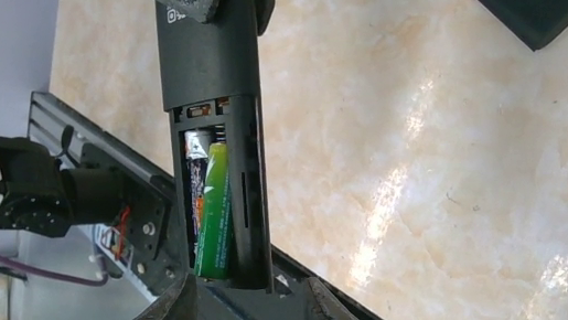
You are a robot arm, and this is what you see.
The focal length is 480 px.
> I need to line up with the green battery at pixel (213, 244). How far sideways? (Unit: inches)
left by 0.4 in
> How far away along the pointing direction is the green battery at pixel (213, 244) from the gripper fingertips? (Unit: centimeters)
0.9 cm
